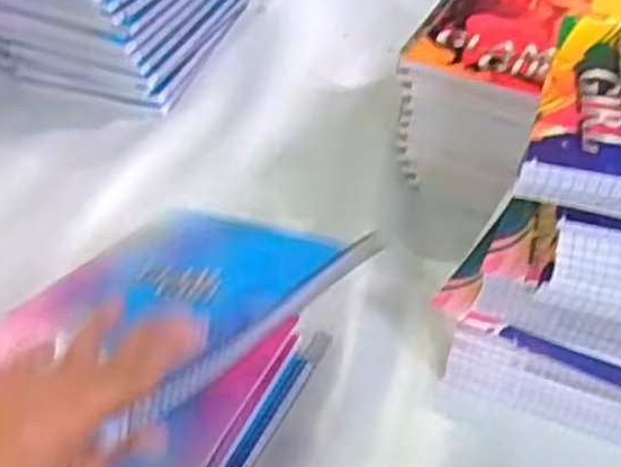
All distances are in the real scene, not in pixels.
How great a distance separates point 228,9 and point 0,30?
21.9 centimetres

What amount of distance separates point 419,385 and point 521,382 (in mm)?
69

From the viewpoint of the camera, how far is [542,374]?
20.15 inches

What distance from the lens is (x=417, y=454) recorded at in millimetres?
506

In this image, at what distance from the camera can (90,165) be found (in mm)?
738

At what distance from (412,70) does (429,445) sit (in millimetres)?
286

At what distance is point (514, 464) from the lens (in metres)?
0.50

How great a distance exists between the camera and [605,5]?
2.300 feet

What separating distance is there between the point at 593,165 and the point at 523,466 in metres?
0.20

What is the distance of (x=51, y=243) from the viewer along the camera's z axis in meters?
0.67

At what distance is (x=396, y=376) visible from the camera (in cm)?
54.6

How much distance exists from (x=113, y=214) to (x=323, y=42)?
31.7 centimetres

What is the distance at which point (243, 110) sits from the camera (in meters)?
0.80

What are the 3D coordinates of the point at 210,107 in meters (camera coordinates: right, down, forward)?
(-0.091, -0.113, 0.801)

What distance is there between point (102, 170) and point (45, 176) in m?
0.05

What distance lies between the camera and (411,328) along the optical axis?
0.57 m

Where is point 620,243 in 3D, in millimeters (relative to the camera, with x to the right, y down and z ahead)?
(159, 6, 414)

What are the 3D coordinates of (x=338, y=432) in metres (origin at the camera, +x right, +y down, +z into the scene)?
(0.018, 0.130, 0.519)
